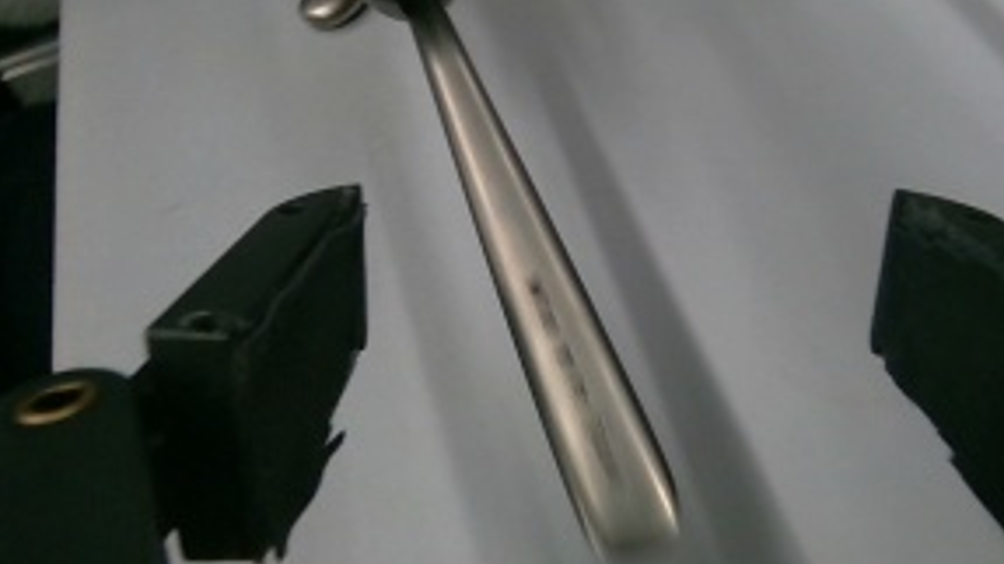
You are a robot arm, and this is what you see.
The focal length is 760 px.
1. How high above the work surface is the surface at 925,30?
0.0 inches
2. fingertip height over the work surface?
2.1 inches
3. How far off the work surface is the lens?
6.0 inches
